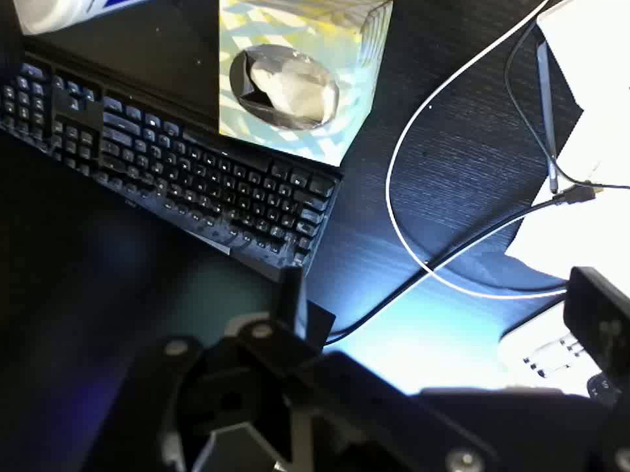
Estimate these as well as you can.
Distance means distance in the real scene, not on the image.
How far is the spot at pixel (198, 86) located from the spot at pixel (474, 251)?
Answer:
14.8 inches
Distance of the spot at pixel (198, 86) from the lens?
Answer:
21.9 inches
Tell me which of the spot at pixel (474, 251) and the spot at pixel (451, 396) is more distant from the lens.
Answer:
the spot at pixel (474, 251)
